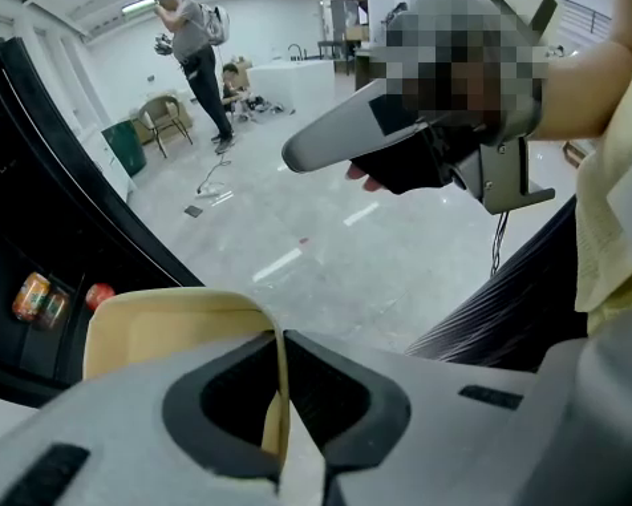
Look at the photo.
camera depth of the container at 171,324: 11.6 cm
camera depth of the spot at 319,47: 332.0 cm
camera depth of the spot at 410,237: 104.3 cm
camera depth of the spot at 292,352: 9.6 cm
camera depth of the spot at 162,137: 199.9 cm
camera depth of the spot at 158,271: 43.1 cm
